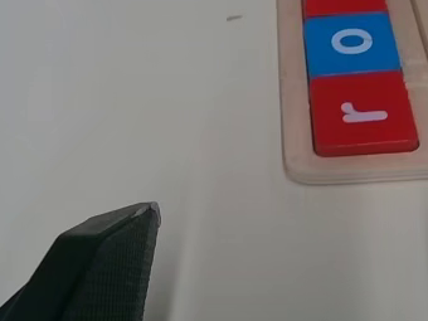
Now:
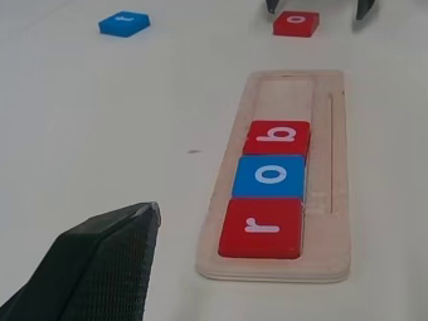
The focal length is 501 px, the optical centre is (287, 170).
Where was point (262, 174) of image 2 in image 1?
[341, 42]
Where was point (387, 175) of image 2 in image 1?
out of view
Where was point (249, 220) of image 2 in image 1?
[345, 107]
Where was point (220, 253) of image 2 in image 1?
[318, 152]
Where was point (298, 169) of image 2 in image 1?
[386, 31]
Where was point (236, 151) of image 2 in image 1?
[292, 13]
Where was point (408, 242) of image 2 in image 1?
out of view
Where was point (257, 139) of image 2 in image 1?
out of view
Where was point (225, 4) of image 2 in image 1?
out of view
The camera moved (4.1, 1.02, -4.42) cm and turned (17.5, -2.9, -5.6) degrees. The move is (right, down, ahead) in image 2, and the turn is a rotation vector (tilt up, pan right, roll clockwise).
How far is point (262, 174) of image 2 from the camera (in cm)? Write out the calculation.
In image 1: (341, 42)
Lens distortion: small
With the camera's turn undone = (341, 42) rotated by (-17.5, 2.9, 5.6) degrees = (370, 204)
Shift in x = 370 − 262 = 108 px
Pixels from centre = 370 − 287 = 83 px
Depth = (focal length × move right − pixels from centre × move ahead) / shift = (501 × 4.1 − 83 × (-4.42)) / 108 = (2054.1 − (-366.86)) / 108 = 2420.96 / 108 = 22.4 cm
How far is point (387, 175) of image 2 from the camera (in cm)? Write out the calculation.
In image 1: out of view, so can't triangulate
Depth by eye ≈ 23.7 cm
